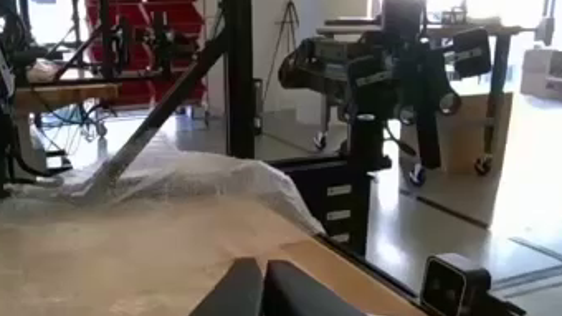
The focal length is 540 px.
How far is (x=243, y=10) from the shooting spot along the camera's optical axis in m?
0.767

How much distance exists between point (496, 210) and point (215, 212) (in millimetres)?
2539

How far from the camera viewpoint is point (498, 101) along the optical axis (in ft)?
12.759

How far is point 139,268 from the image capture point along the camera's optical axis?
0.482m

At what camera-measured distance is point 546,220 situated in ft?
9.058

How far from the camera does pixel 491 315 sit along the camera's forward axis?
1.392ft

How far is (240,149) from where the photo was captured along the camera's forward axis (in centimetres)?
82.0

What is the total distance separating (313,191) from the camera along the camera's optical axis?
2.923 feet

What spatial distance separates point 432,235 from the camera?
2.544 m

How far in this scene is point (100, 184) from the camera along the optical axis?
0.697 metres

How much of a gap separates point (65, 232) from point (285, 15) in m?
4.411

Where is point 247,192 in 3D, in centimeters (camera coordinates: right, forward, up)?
(-4.5, 69.1, -4.5)

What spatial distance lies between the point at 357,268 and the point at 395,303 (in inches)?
2.46

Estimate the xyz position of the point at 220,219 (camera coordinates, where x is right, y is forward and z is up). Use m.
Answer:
(-0.070, 0.607, -0.070)

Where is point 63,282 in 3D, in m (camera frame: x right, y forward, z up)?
(-0.194, 0.452, -0.110)

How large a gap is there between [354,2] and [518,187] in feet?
8.346
